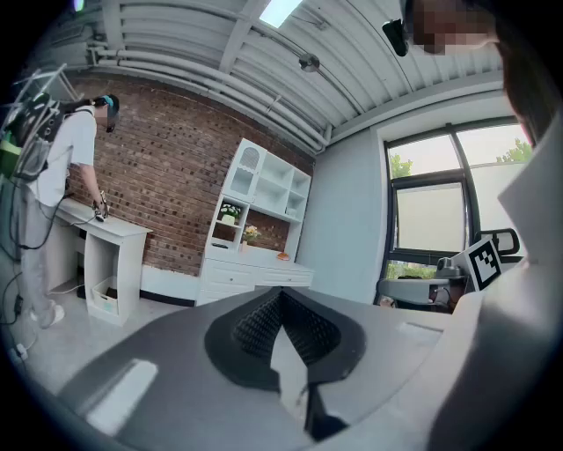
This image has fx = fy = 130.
Tell me: pixel 215,182 or pixel 288,247, which is nearer the camera? Closer: pixel 215,182
From pixel 268,168, how far is pixel 215,182, in meters? Estimated: 0.71 m.
i need the depth for pixel 268,168
Report lengths in meters. The camera is 1.69 m from pixel 268,168.
How much distance separates the camera from pixel 248,251, in meters? Roughly 1.52 m from the viewpoint.
is pixel 206,126 closer than 0.76 m to the camera
True or false? False
If I'm looking through this camera, how far away is pixel 290,128, in meters? About 1.66 m.
What's the depth of pixel 244,160 in this frame, in meters? Close to 1.27 m.
In three-dimensional space, how far apart are pixel 288,247 and pixel 244,160, in meters? Somewhere around 1.17 m.
